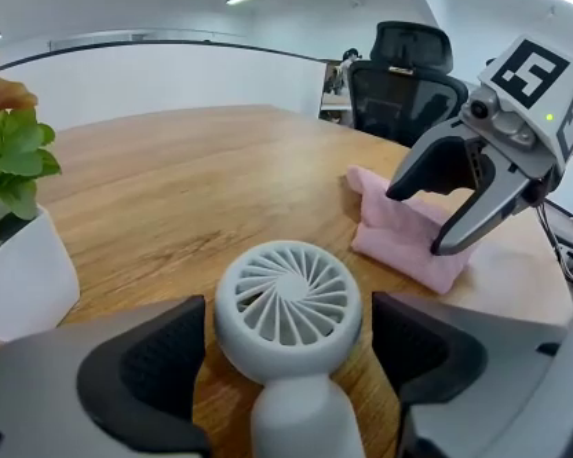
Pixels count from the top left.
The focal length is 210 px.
> How far off is the spot at pixel (119, 318) from whoever took this picture?
7.0 centimetres
> At which pixel can you see a black office chair, and how far away, in centimetres?
(402, 66), 57.1 centimetres
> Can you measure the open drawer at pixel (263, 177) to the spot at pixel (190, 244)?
I can't see the open drawer here.
